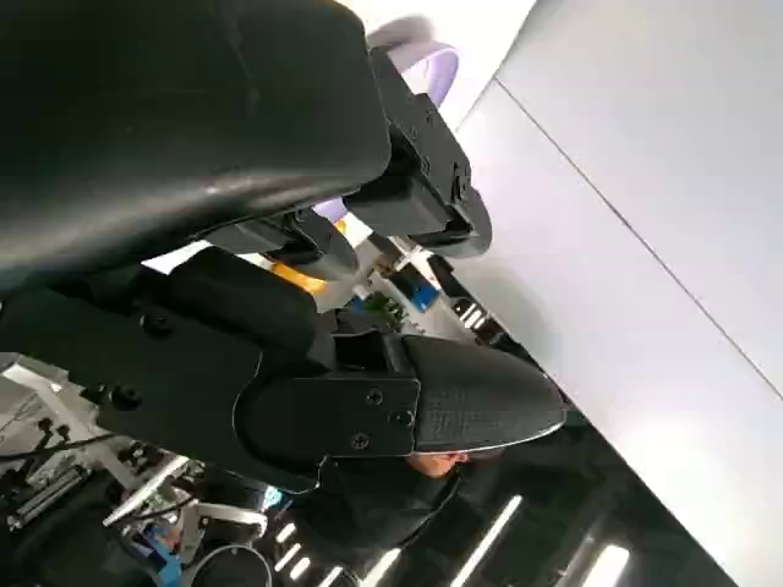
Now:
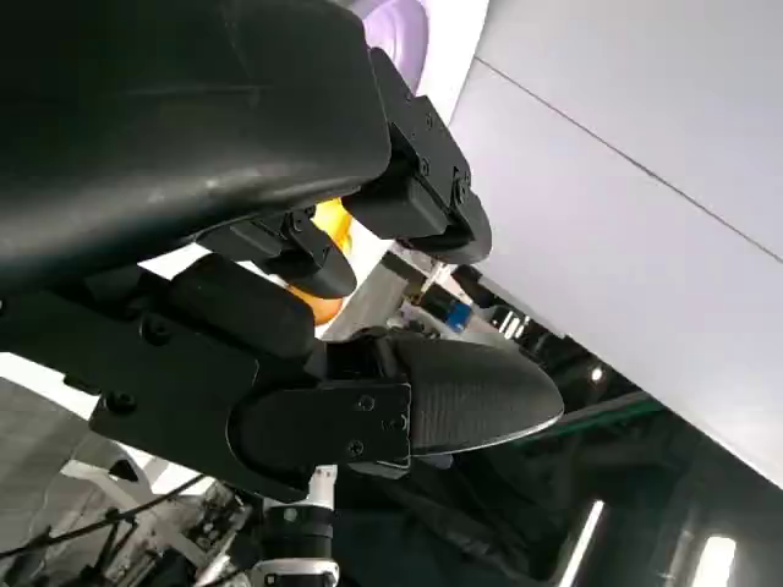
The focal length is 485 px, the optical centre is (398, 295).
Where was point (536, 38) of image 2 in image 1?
[552, 76]
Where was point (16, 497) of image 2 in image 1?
out of view
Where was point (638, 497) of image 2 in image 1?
[553, 498]
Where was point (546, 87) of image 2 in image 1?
[551, 122]
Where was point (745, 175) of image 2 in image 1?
[702, 244]
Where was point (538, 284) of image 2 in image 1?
[505, 294]
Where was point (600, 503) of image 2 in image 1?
[518, 497]
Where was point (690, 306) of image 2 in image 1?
[632, 344]
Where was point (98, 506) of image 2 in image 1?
[33, 414]
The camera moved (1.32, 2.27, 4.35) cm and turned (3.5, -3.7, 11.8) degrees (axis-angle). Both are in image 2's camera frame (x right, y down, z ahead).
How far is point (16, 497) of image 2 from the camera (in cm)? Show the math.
In image 1: out of view, so can't triangulate
Depth by eye ≈ 168.4 cm
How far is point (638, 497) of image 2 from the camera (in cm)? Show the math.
In image 1: (553, 498)
Lens distortion: small
With the camera's turn undone = (553, 498) rotated by (-3.5, 3.7, -11.8) degrees = (637, 498)
Shift in x = 637 - 638 = -1 px, too small to triangulate
Depth by eye ≈ 317.0 cm
